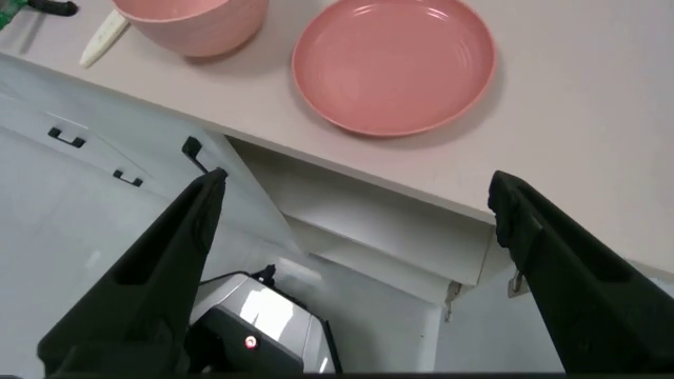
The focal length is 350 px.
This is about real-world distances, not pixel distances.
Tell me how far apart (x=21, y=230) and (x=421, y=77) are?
1.537 m

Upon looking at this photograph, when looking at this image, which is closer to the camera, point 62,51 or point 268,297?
point 62,51

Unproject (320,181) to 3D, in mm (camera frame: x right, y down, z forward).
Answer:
(-26, -15, 673)

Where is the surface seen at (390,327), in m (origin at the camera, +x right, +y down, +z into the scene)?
(0.150, 0.372, 0.927)

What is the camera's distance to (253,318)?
0.774m

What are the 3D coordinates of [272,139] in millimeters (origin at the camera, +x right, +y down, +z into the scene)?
(-54, -44, 302)

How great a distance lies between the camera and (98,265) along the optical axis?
115.2cm

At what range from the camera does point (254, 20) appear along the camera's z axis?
0.310 m

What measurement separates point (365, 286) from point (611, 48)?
31.49 inches

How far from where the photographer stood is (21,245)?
1218mm

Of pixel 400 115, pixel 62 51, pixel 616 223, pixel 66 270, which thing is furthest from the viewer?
pixel 66 270

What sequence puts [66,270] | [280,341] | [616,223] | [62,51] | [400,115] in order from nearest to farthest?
[616,223]
[400,115]
[62,51]
[280,341]
[66,270]

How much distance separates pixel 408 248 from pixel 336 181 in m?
0.185

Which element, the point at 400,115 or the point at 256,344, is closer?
the point at 400,115

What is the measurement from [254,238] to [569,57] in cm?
94.7

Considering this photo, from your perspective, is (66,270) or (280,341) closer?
(280,341)

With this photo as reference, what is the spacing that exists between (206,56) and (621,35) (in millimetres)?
369

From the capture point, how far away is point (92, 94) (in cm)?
42.5

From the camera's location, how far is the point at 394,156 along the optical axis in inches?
10.96

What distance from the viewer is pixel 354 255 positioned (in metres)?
0.883

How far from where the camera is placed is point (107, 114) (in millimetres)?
484

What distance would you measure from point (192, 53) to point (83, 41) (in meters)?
0.184

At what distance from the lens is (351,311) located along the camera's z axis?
96.1 cm
